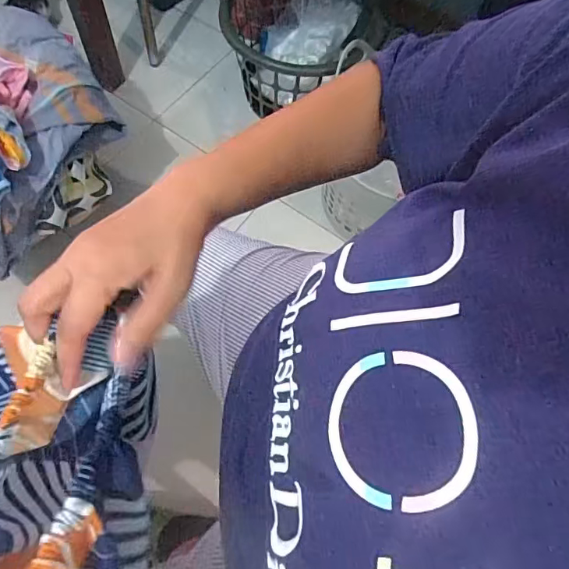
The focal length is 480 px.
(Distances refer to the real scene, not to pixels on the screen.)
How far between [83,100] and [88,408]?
2.368 feet

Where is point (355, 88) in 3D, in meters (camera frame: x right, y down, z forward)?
(0.055, -0.156, 0.371)

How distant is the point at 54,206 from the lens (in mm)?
857

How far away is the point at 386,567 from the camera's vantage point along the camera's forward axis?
0.217 metres

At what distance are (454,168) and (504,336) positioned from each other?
131mm

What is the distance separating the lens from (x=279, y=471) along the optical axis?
0.281 m

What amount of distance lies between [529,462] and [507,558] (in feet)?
0.105

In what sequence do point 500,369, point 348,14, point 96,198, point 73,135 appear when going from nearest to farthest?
point 500,369 → point 73,135 → point 96,198 → point 348,14

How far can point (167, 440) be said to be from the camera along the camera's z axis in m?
0.981

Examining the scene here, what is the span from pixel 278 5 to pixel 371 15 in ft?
0.812

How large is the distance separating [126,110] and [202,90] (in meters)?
0.252

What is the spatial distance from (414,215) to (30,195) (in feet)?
2.455

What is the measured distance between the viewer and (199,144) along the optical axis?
50.63 inches

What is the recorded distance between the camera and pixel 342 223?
1.087m

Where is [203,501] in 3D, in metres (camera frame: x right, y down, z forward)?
(-0.155, 0.388, 0.939)

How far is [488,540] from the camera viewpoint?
19.3cm

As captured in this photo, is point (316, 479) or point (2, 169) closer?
point (316, 479)

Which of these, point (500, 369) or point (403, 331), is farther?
point (403, 331)

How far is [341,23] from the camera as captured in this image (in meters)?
1.180

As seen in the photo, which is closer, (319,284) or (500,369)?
(500,369)

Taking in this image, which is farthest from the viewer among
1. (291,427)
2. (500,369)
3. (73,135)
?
(73,135)

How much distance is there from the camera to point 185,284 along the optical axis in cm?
30.4

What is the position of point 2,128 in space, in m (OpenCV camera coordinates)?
(-0.464, -0.256, 0.721)
